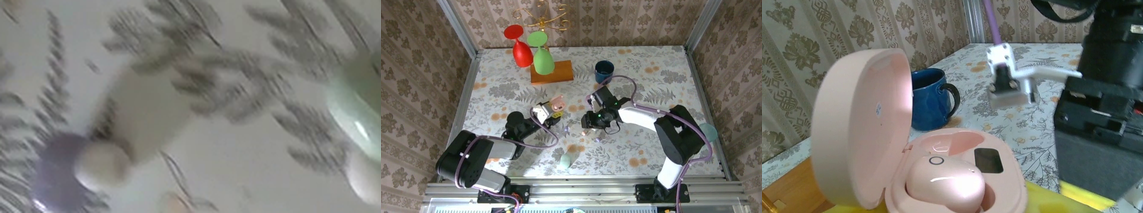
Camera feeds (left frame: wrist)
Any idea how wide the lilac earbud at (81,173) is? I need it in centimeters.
2.2 centimeters
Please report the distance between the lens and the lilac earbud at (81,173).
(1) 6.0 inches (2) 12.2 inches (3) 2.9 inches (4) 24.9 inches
(1) 6.0 inches
